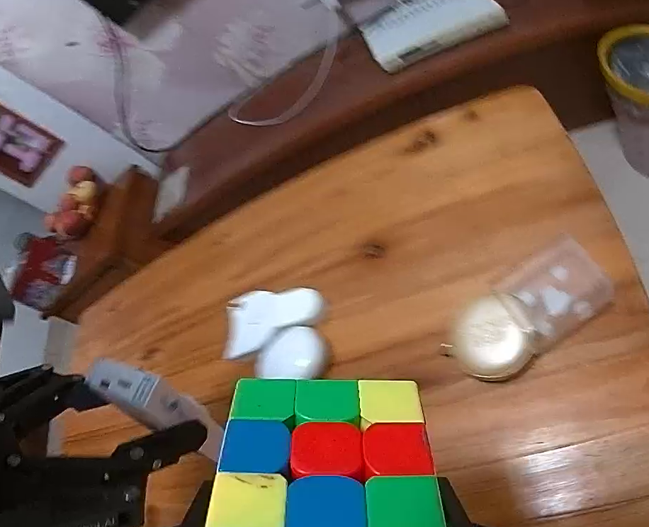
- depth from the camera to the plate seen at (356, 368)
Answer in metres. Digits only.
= Not in the image.
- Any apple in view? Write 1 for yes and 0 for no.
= 0
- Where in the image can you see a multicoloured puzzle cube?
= (328, 464)
